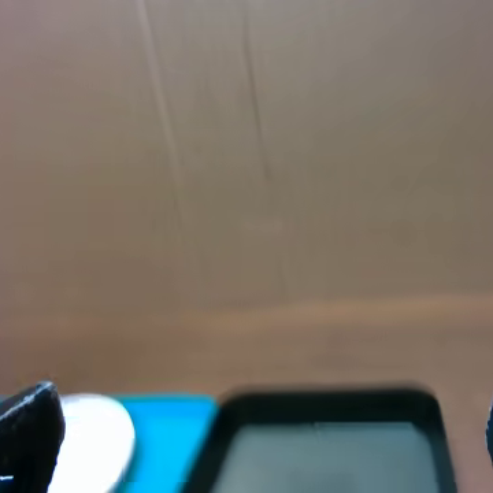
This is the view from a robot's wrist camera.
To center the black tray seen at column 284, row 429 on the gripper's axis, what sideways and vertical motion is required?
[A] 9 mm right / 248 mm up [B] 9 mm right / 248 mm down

B

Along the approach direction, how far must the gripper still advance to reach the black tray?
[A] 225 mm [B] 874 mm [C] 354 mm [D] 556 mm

A

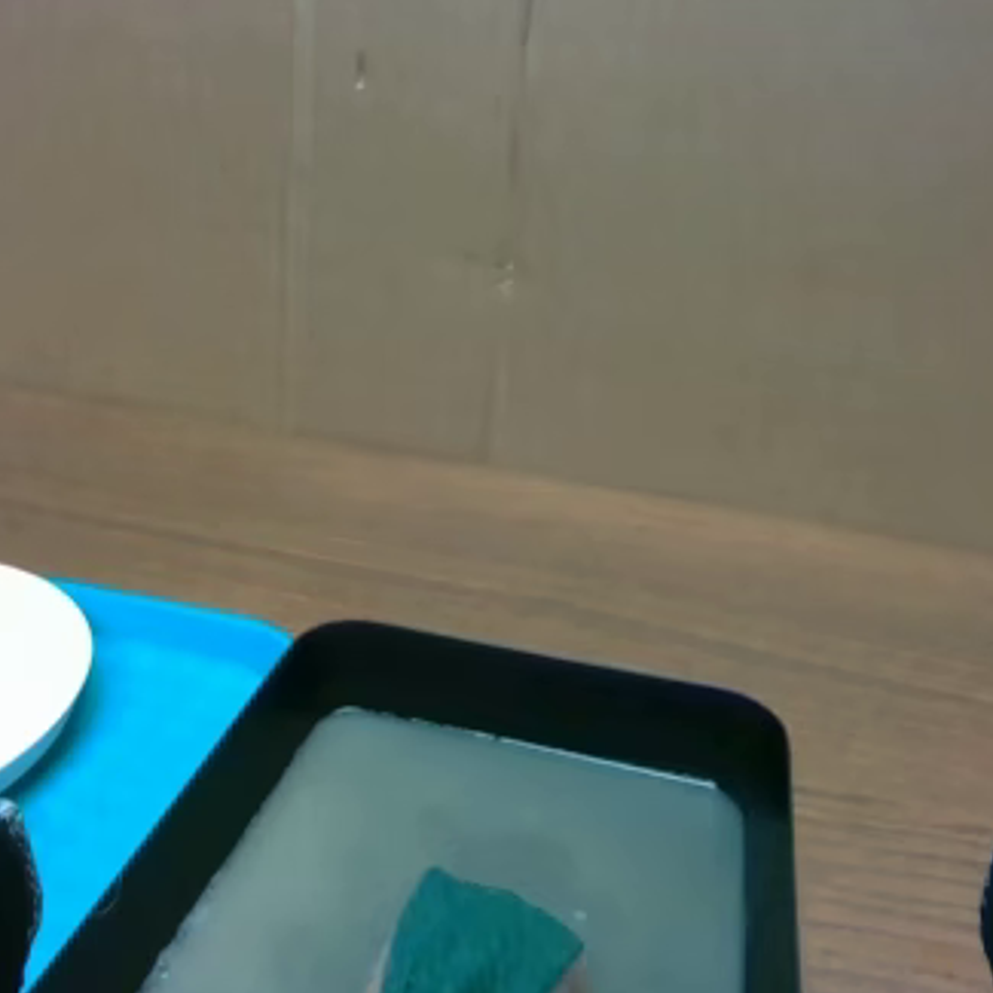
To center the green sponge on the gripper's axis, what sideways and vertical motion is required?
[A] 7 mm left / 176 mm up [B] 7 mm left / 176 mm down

B

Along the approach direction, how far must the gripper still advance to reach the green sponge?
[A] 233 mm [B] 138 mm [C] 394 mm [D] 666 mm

B

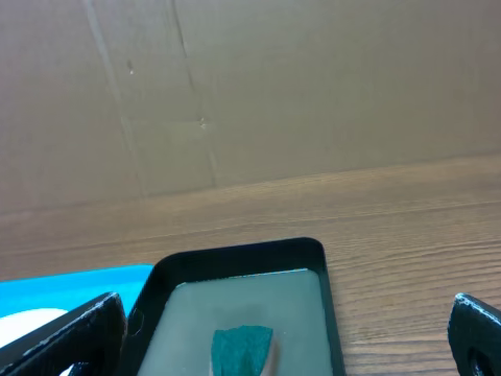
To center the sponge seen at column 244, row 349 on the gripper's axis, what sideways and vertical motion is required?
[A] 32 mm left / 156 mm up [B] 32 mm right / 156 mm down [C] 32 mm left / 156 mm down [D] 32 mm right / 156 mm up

C

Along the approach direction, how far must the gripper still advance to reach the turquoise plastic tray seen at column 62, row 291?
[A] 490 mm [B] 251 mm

B

